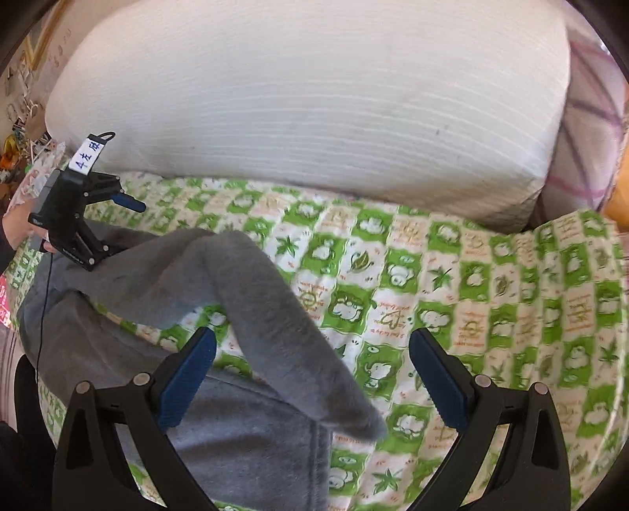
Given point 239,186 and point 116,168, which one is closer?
point 239,186

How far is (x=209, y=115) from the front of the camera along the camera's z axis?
1.030 ft

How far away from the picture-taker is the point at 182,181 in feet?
1.169

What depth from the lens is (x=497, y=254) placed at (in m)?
0.216

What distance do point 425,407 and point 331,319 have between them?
118 mm

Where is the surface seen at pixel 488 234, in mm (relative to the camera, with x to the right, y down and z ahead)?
(211, -30, 233)

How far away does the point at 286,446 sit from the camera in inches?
5.99

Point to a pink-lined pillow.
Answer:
(590, 130)

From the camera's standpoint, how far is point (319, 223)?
0.266m

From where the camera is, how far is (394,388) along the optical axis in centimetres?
17.5

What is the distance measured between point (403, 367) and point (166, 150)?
53.1 cm

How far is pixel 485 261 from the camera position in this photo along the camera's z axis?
21.5 cm

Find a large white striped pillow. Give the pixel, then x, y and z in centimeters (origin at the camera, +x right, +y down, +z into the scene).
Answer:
(315, 98), at (0.3, -20.3, 25.9)

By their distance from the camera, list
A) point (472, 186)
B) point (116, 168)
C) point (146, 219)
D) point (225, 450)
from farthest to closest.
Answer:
point (116, 168) → point (146, 219) → point (472, 186) → point (225, 450)

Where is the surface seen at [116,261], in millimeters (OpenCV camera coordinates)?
(-229, 3, 215)

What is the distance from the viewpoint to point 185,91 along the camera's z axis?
282 mm

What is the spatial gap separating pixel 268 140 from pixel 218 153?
0.108 meters

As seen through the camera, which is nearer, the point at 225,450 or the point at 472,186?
the point at 225,450

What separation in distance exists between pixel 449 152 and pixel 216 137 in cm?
35.3
